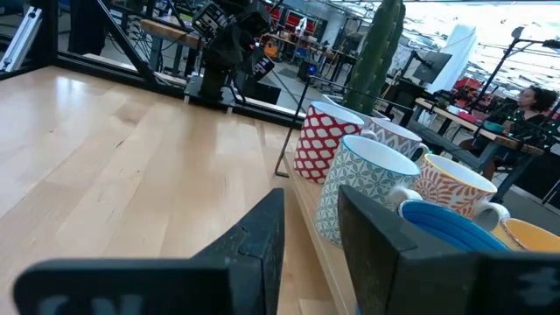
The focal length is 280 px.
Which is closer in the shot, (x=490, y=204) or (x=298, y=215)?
(x=490, y=204)

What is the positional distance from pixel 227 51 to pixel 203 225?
1.223ft

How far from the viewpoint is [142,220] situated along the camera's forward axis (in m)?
0.292

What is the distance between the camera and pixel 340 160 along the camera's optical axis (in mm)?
294

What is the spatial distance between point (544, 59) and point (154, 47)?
390.8 cm

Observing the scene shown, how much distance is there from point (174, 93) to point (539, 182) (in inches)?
166.83

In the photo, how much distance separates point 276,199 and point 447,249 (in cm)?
5.1

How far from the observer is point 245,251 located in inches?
2.43

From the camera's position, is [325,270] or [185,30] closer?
[325,270]

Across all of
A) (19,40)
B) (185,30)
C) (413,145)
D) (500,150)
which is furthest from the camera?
(500,150)

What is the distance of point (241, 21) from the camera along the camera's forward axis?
1.756ft

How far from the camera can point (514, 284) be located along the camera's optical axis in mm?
37

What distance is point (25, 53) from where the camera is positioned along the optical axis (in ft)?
1.777

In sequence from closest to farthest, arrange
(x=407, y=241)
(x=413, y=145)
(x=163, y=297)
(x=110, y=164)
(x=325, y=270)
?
(x=163, y=297), (x=407, y=241), (x=325, y=270), (x=110, y=164), (x=413, y=145)

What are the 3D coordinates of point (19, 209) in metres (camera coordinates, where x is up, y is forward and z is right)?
(-0.046, 0.255, -0.234)

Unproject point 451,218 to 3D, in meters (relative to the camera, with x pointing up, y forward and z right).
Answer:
(-0.047, 0.221, 0.134)

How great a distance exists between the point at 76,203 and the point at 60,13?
2.079ft

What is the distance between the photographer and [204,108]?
65.3 cm

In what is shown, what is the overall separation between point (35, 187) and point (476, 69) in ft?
13.907

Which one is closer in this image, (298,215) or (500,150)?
(298,215)

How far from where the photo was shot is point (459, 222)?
8.65 inches

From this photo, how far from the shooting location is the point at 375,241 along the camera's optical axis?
71mm

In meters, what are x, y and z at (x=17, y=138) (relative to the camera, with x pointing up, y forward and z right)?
(0.024, 0.339, -0.314)
